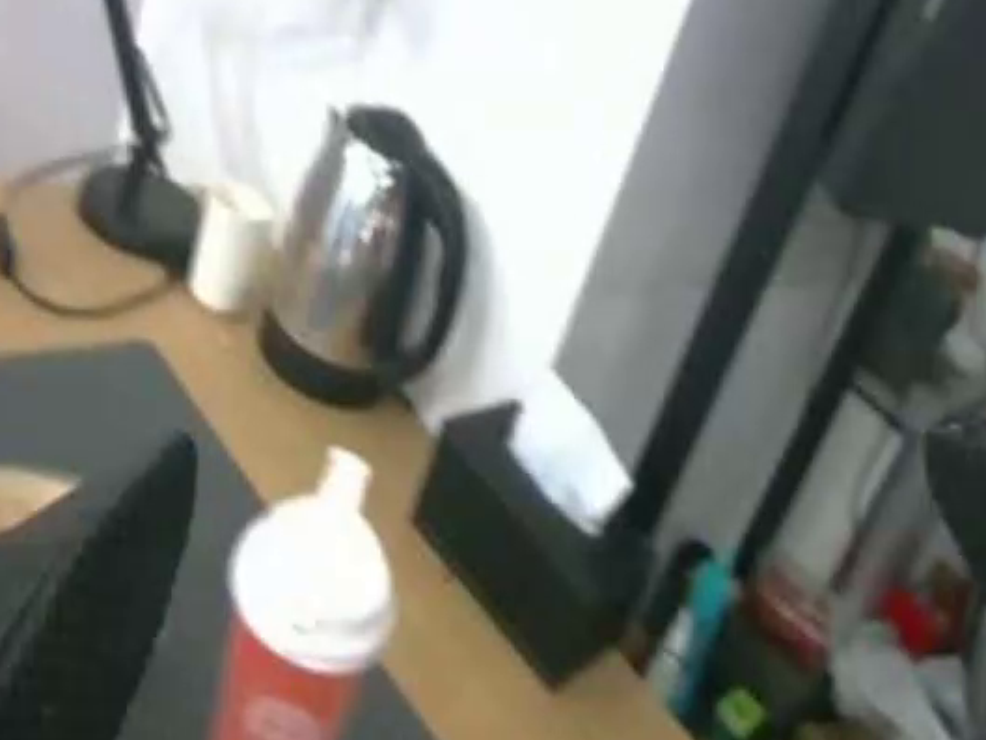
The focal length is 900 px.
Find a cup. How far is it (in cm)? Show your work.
Pixel: (233, 245)
Endpoints: (196, 242), (269, 254)
Size in pixels = sqrt((269 - 196)^2 + (254 - 242)^2) = 74 px
True size ≈ 8.1 cm
Distance from the camera = focal length * true size / size in pixels = 900 * 8.1 / 74 = 98.5 cm
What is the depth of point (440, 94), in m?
1.035
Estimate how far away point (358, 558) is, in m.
0.503
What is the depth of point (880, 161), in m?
0.709
